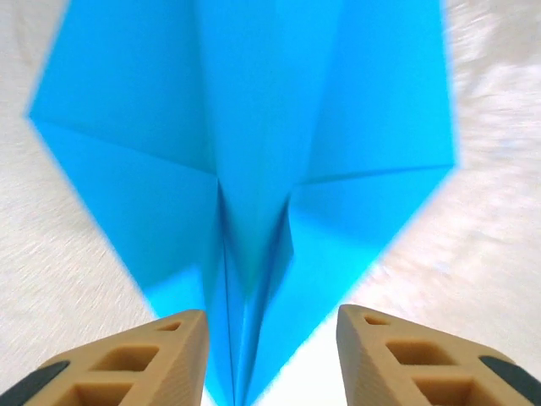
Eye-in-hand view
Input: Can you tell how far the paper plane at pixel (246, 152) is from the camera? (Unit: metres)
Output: approximately 0.110 m
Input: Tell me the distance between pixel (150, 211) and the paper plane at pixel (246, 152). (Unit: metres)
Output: approximately 0.037 m
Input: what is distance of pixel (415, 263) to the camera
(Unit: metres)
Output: approximately 0.131 m
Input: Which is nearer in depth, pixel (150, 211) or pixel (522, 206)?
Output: pixel (150, 211)
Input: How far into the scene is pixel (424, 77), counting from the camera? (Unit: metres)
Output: approximately 0.108 m
